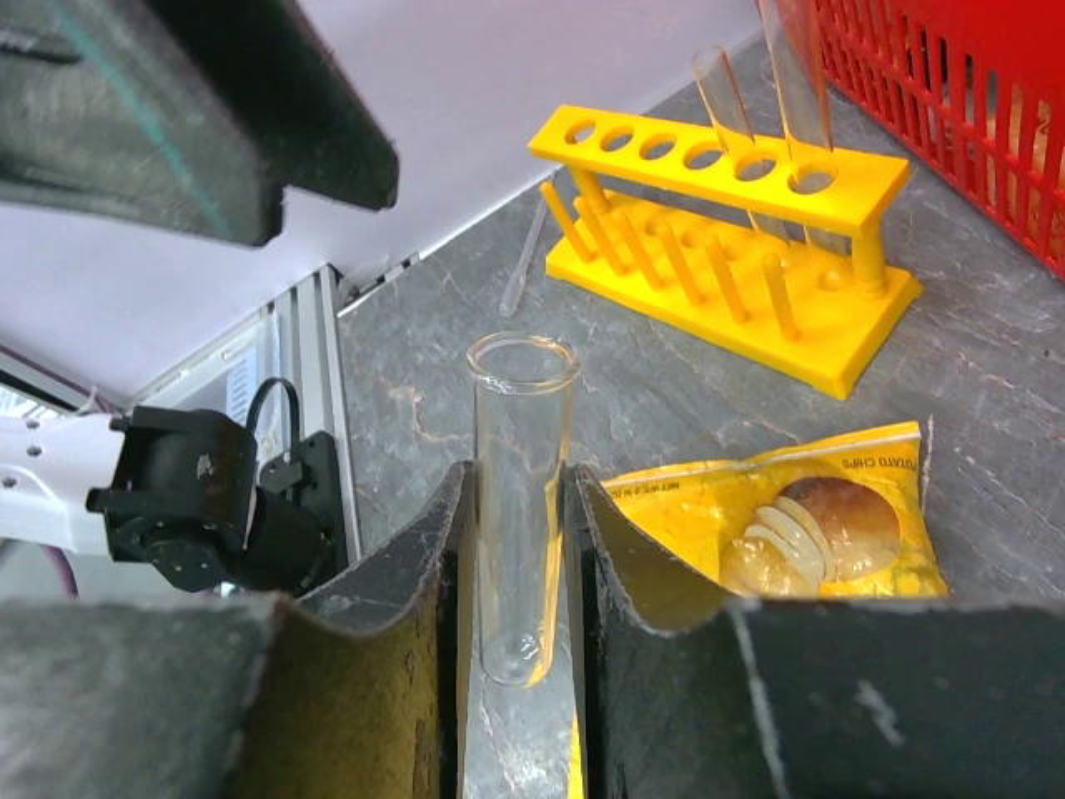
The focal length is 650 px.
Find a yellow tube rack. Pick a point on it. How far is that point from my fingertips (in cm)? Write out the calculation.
Where the fingertips would meet: at (520, 479), depth ≈ 14.9 cm
Yellow tube rack: at (811, 312), depth ≈ 35.5 cm
Forward = object depth − fingertip depth = 35.5 − 14.9 = 20.6 cm
Right of the fingertips ≈ 15.6 cm
Down from the fingertips ≈ -6.7 cm
Total distance = √(forward² + right² + down²) = √(20.6² + 15.6² + (-6.7)²) = 26.7 cm
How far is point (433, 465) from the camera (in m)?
0.451
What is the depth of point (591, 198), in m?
0.462
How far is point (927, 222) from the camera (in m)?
0.365
